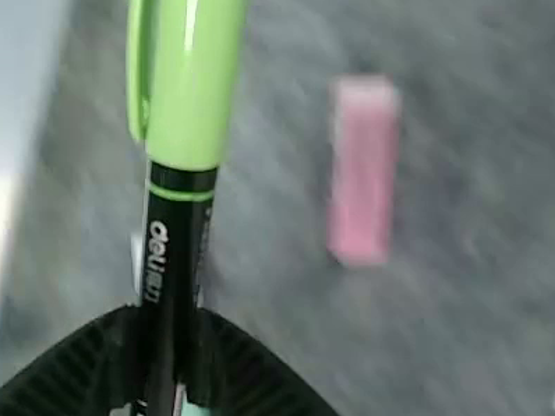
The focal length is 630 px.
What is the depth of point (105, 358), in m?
0.114
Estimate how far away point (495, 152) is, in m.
0.214
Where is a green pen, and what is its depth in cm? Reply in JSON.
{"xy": [186, 46], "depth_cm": 10.0}
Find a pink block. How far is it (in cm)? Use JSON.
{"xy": [363, 169], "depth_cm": 21.3}
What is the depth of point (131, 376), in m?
0.126
